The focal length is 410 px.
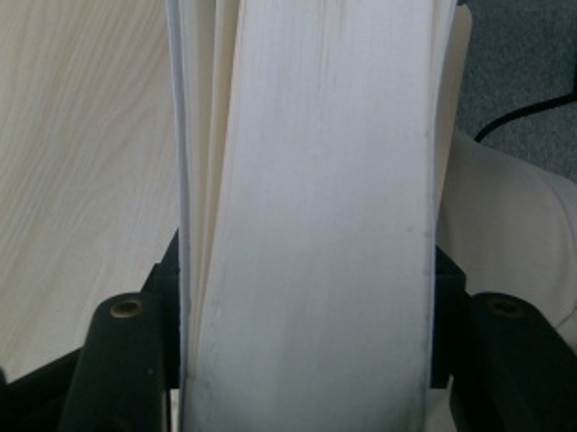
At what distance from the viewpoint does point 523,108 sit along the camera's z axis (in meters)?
1.180

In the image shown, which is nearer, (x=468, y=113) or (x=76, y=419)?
(x=76, y=419)

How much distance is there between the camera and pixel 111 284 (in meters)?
0.282

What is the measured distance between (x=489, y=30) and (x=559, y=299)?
3.599 feet

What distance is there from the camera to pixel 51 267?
0.279 meters

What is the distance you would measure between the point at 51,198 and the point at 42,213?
0.043 feet

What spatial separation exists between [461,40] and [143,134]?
0.290 m

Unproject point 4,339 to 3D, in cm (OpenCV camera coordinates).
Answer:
(-19.5, 8.5, 26.3)

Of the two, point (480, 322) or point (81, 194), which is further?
point (81, 194)

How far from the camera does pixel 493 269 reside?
402 millimetres

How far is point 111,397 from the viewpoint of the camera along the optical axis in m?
0.054

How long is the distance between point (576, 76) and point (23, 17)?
1.380 metres

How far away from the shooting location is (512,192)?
415 mm

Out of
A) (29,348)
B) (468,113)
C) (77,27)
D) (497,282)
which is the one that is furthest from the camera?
(468,113)

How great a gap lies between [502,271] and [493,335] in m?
0.372

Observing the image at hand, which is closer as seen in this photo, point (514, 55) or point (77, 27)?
point (77, 27)

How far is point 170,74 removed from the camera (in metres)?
0.331

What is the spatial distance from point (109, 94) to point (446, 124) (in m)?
0.279

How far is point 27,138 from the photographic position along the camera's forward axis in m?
0.302

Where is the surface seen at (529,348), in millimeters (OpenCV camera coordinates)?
(37, 21, 67)

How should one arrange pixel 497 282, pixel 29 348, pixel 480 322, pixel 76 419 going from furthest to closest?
pixel 497 282, pixel 29 348, pixel 480 322, pixel 76 419

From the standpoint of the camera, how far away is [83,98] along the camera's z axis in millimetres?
317

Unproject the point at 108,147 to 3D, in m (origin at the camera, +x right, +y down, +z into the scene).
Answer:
(-0.142, -0.054, 0.309)
